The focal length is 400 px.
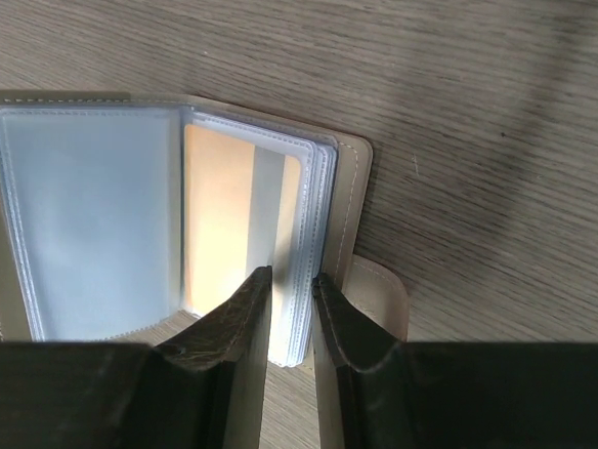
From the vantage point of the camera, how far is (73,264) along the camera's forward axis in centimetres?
14.7

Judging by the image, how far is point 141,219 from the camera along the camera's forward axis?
15.9 centimetres

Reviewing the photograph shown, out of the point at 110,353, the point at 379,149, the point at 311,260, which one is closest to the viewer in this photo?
the point at 110,353

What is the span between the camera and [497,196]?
11.2 cm

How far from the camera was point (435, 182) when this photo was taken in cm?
12.0

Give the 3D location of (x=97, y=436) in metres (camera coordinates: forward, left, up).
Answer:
(0.030, 0.015, -0.016)

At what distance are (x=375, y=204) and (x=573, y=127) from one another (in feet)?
0.189

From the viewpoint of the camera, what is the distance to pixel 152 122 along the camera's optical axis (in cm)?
14.8

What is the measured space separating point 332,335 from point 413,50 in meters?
0.080

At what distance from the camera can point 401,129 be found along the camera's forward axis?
120 millimetres

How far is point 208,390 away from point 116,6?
0.173m

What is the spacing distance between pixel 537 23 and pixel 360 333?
84 mm

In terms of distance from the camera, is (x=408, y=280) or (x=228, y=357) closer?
(x=228, y=357)

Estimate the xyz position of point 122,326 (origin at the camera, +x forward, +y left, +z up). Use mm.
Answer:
(170, 76, -44)

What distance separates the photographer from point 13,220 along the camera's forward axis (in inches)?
5.17

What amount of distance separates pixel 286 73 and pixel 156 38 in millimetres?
63

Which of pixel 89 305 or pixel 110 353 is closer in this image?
pixel 110 353

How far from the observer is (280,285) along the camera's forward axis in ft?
0.517

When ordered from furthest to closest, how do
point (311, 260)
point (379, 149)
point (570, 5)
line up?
1. point (311, 260)
2. point (379, 149)
3. point (570, 5)

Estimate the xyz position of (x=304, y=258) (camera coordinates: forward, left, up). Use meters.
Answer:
(0.147, -0.002, -0.013)

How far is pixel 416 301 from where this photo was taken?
0.137m

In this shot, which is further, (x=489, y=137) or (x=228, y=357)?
(x=489, y=137)

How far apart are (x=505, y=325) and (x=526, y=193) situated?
0.043 m
